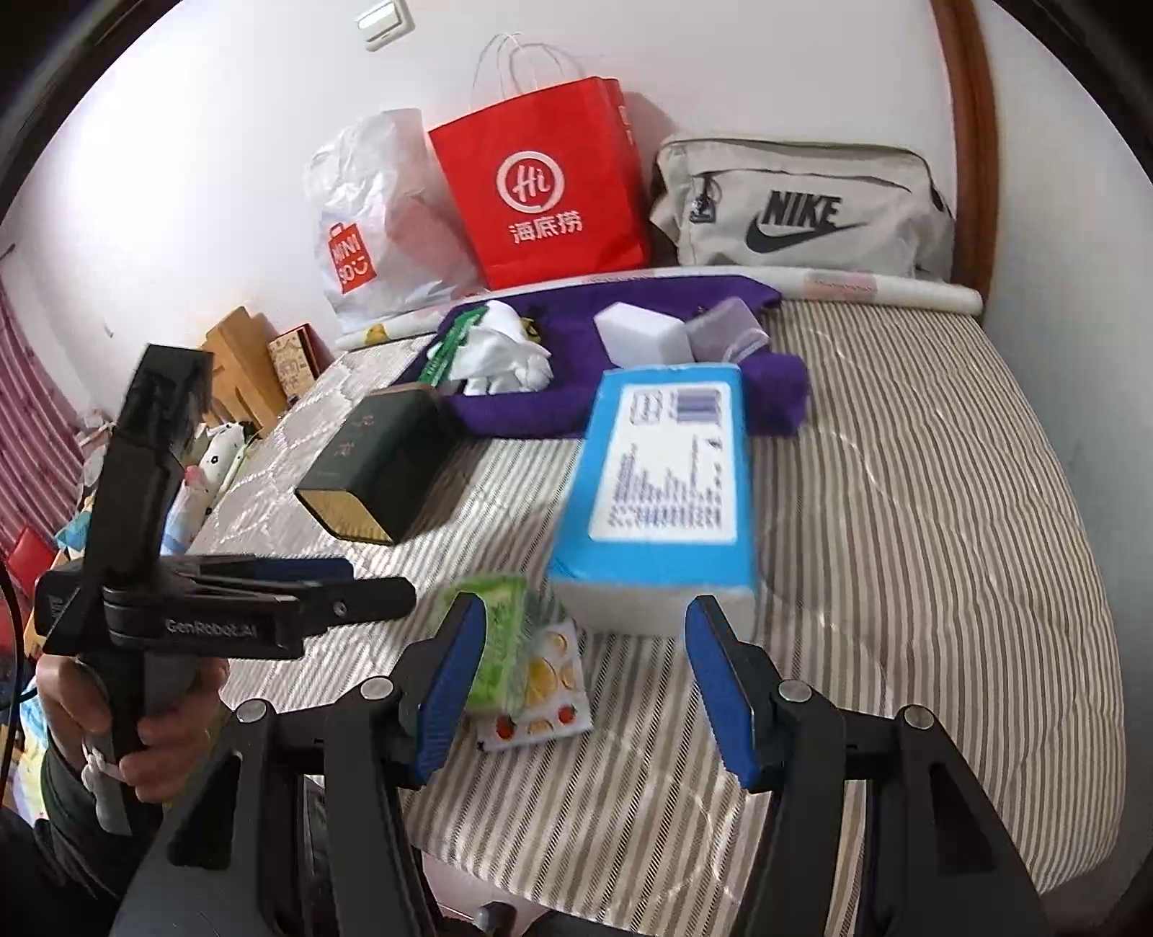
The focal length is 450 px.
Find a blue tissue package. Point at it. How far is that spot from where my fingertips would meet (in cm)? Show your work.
Where the fingertips would meet: pixel (589, 612), depth ≈ 12.9 cm
Blue tissue package: pixel (658, 515), depth ≈ 19.4 cm
Ahead = object depth − fingertip depth = 19.4 − 12.9 = 6.5 cm
Right of the fingertips ≈ 3.1 cm
Down from the fingertips ≈ -2.5 cm
Total distance = √(ahead² + right² + down²) = √(6.5² + 3.1² + (-2.5)²) = 7.6 cm
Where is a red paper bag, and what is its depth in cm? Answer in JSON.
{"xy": [542, 170], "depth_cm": 43.1}
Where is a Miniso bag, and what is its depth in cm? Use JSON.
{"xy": [390, 255], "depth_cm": 49.5}
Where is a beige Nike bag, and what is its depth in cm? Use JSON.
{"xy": [739, 200], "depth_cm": 38.9}
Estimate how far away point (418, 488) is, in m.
0.324
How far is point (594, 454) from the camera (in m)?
0.232
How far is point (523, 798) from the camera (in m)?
0.175
